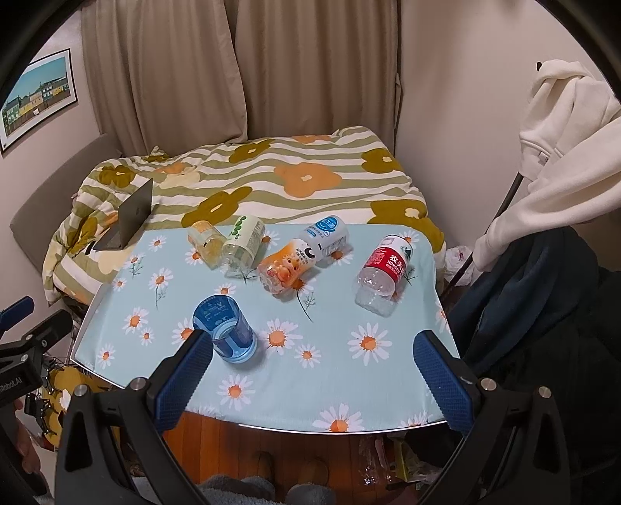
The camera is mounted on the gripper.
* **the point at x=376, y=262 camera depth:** 35.6 cm
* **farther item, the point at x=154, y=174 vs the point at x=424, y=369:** the point at x=154, y=174
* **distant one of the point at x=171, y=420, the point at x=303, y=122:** the point at x=303, y=122
